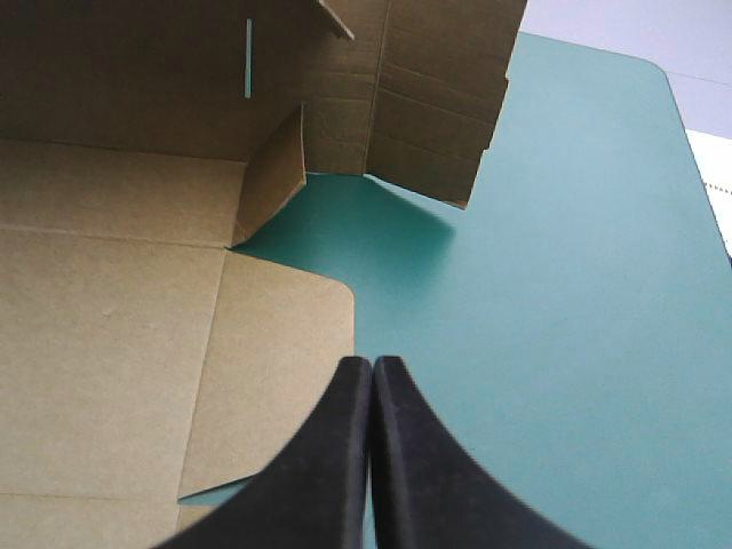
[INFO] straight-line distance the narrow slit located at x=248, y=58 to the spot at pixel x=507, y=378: 260mm
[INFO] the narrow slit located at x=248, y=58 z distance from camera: 365mm
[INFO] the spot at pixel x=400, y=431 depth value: 88mm
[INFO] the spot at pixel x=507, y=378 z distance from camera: 352mm
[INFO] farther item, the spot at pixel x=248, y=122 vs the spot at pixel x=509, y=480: the spot at pixel x=248, y=122
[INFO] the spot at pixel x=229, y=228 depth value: 391mm
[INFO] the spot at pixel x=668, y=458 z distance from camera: 336mm
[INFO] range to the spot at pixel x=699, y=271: 443mm
